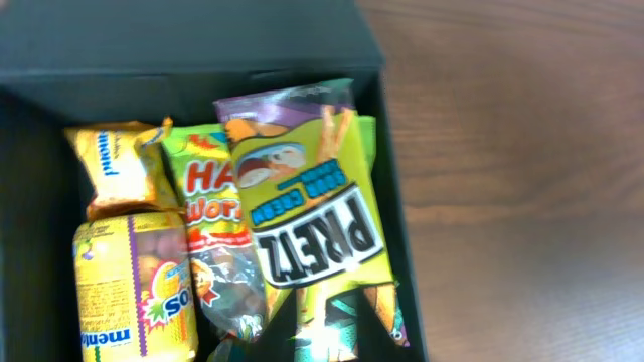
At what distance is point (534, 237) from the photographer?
11.66 inches

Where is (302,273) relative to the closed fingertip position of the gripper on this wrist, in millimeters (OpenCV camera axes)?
(-10, 13, 72)

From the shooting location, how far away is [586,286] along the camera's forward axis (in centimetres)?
30.4

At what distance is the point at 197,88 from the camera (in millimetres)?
180

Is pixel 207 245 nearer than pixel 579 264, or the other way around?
pixel 207 245

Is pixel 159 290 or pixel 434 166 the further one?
pixel 434 166

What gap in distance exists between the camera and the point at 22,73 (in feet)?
0.488

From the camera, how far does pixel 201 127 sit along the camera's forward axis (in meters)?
0.216

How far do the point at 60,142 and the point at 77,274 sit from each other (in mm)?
82

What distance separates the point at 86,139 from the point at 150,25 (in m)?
0.076

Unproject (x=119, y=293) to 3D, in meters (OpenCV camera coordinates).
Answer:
(-0.100, 0.055, 0.158)

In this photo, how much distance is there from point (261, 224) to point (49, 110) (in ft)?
0.436

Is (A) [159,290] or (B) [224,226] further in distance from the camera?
(B) [224,226]

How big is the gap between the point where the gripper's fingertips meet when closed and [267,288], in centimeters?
7.8

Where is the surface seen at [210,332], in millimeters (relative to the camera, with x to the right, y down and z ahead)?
(-71, 94, 203)

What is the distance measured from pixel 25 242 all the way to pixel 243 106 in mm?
124

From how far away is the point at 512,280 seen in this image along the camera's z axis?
28.5cm

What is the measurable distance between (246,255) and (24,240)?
0.347 ft

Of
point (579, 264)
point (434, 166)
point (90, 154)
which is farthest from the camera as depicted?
point (579, 264)

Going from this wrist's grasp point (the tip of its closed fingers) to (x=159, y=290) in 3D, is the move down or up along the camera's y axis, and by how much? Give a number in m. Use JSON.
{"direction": "down", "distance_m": 0.022}

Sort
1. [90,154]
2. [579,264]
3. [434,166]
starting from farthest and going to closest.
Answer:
[579,264]
[434,166]
[90,154]

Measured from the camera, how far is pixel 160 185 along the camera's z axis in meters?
0.202

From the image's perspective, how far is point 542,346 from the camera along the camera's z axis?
0.284 m

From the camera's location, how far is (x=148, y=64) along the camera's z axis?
0.160m

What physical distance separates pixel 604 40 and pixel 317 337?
0.426 m

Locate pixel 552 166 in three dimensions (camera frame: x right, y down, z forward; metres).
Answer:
(0.220, -0.014, 0.311)

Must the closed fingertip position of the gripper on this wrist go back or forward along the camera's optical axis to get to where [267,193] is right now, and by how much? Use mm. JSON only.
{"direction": "forward", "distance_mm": 78}
